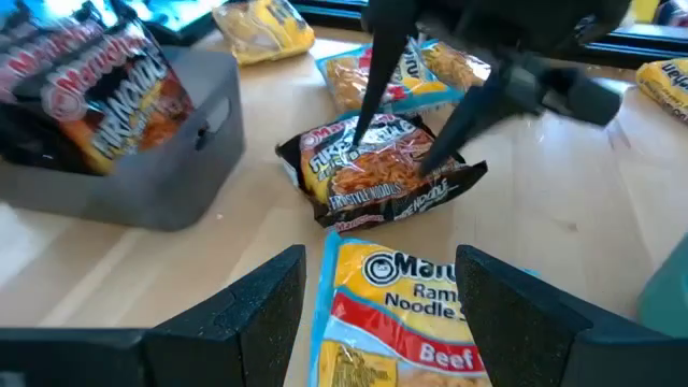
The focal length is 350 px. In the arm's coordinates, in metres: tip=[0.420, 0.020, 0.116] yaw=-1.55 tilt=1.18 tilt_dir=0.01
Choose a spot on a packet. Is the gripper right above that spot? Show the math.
Packet: at (371, 166)
Spot straight below the gripper: (360, 372)
Error right in the image ≈ 0.009 m
Error up in the image ≈ 0.140 m
Image right, in the arm's axes = (cos(yaw), sin(yaw)) = (cos(-1.55), sin(-1.55)) = (0.021, -1.000)
Image up, in the arm's axes = (-sin(yaw), cos(yaw)) = (1.000, 0.021)
Move = error right * image right + error up * image up = 0.009 * (0.021, -1.000) + 0.140 * (1.000, 0.021) = (0.140, -0.006) m
Goal = tip + move = (0.420, 0.020) + (0.140, -0.006) = (0.560, 0.014) m
Distance to move = sqrt(0.140^2 + (-0.006)^2) = 0.140 m
Lined up (within 0.02 m)? 0.140 >= 0.02, so no
